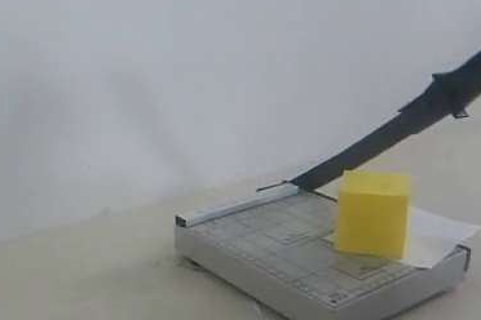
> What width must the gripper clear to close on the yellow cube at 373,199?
2.3 inches
